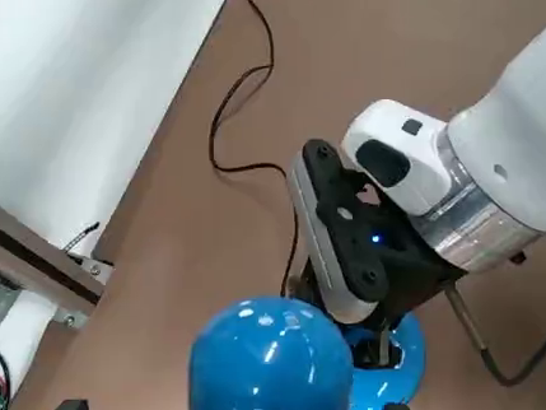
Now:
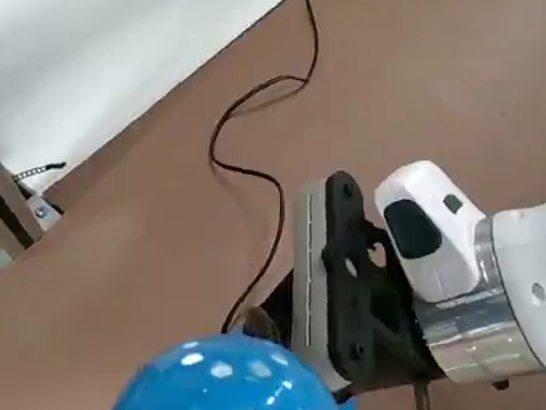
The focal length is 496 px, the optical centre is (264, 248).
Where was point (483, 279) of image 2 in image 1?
[453, 179]
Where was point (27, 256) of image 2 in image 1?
[99, 310]
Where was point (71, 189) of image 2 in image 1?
[112, 242]
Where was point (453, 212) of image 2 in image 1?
[414, 134]
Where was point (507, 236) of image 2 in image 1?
[461, 136]
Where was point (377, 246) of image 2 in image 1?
[367, 187]
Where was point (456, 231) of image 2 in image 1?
[420, 149]
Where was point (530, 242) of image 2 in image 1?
[480, 134]
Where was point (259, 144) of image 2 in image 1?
[251, 138]
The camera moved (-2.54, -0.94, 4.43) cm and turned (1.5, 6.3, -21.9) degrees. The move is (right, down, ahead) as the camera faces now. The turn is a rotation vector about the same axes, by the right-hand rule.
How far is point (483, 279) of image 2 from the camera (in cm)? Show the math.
In image 1: (453, 179)
Lens distortion: small
Without the rotation = (453, 179) rotated by (-1.5, -6.3, 21.9) degrees = (403, 257)
Parallax in x = 403 − 483 = -80 px
Pixels from centre = 403 − 264 = 139 px
Depth = (focal length × move right − pixels from centre × move ahead) / parallax = (496 × (-2.54) − 139 × 4.43) / (-80) = (-1259.84 − 615.77) / (-80) = -1875.61 / (-80) = 23.4 cm
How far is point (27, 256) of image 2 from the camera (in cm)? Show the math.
In image 1: (99, 310)
Lens distortion: small
Without the rotation = (99, 310) rotated by (-1.5, -6.3, 21.9) degrees = (22, 246)
Parallax in y = 246 − 256 = -10 px
Pixels from centre = 246 − 248 = -2 px
Depth = (focal length × move down − pixels from centre × move ahead) / parallax = (496 × (-0.94) − (-2) × 4.43) / (-10) = (-466.24 − (-8.86)) / (-10) = -457.38 / (-10) = 45.7 cm
